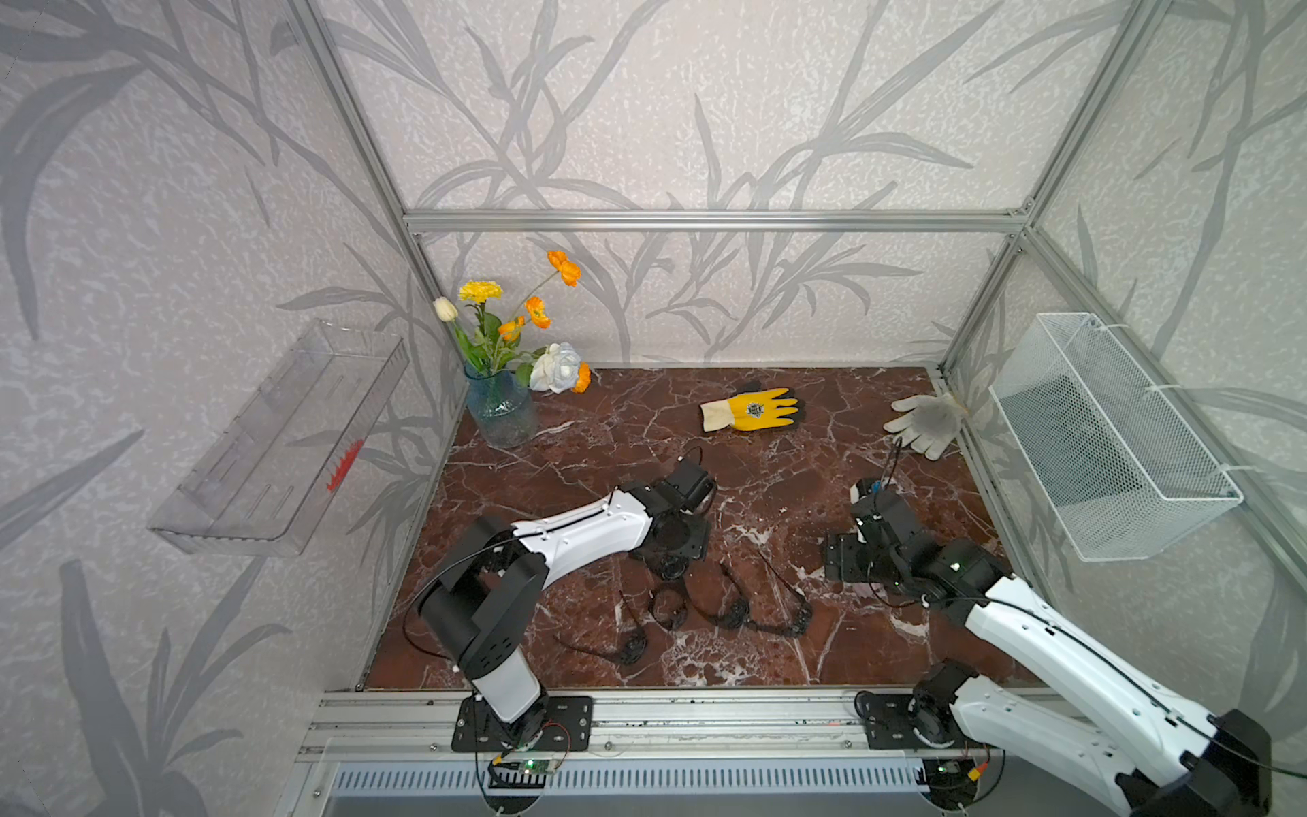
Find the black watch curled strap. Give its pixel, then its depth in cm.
(670, 605), 86.8 cm
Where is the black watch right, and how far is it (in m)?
(800, 627), 0.803 m
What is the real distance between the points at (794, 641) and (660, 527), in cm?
36.3
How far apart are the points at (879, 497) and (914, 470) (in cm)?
48.3
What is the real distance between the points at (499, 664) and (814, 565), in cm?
59.5
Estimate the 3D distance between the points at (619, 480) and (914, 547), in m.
0.603
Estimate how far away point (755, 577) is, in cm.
90.0
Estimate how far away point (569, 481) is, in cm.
102.8
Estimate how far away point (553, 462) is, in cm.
105.7
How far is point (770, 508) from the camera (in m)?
0.990
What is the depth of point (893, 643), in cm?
83.0
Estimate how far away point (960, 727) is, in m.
0.630
